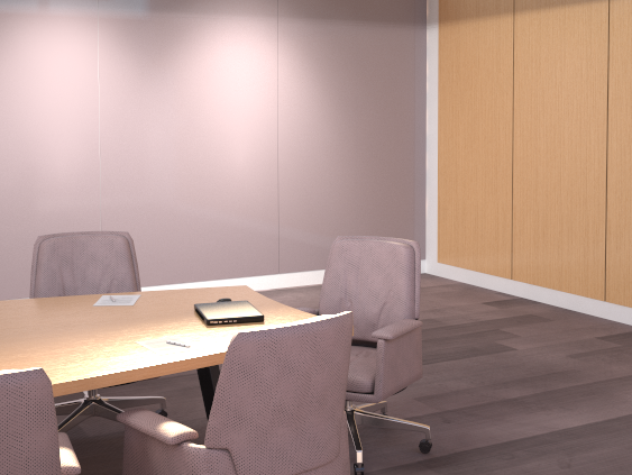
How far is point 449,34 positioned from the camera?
8.87 metres

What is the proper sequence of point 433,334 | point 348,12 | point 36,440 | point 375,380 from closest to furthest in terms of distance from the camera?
point 36,440
point 375,380
point 433,334
point 348,12

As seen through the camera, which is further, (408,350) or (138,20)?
(138,20)

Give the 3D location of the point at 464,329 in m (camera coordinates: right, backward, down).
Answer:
(1.06, -7.13, 0.65)

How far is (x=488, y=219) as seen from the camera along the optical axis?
8.57 metres

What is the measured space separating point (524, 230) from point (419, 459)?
396 cm

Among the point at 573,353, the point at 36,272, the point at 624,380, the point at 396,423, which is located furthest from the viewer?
the point at 573,353

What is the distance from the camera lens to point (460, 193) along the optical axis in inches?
351

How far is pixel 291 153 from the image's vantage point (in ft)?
28.5

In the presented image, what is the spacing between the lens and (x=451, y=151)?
29.4ft

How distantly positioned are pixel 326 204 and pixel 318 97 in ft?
3.16

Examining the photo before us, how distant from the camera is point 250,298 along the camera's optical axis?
174 inches

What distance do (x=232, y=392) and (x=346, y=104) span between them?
20.3 feet

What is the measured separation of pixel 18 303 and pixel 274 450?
1.78m

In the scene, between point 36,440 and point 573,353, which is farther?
point 573,353

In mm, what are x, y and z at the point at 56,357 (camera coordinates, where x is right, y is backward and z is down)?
(-869, -3426, 400)

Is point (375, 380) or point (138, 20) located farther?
point (138, 20)

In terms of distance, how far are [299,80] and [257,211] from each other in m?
1.20

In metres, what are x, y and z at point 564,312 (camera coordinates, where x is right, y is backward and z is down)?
(1.91, -7.66, 0.58)

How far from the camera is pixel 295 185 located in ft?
28.7

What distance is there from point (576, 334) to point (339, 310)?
2734 mm

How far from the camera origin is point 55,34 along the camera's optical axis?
760 centimetres

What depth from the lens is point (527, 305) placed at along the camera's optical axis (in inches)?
312
